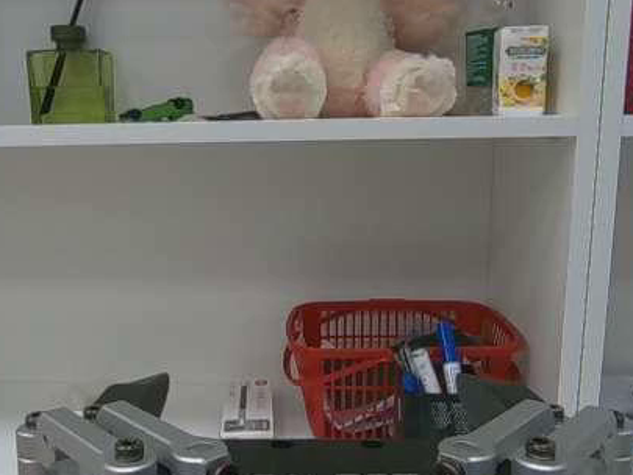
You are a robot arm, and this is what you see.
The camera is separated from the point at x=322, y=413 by 25.6 in.
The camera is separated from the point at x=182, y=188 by 30.5 in.
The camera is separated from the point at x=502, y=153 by 29.1 in.
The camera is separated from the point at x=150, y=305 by 31.5 in.
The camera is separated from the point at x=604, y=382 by 31.0 in.
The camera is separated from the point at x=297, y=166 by 30.4 in.
